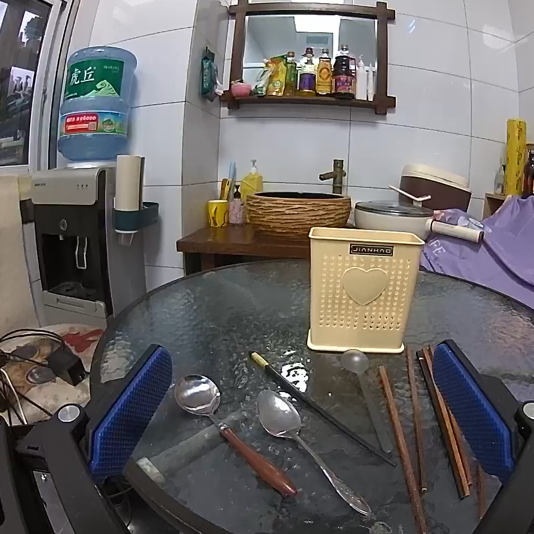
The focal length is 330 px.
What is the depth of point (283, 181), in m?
1.436
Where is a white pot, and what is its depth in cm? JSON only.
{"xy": [394, 215], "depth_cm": 100.5}
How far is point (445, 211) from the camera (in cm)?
112.6
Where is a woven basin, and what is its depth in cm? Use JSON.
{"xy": [299, 210], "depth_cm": 102.7}
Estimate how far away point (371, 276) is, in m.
0.390
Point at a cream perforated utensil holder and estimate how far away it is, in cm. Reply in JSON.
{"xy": [365, 290], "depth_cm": 39.5}
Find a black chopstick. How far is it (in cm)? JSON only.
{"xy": [317, 409], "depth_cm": 30.2}
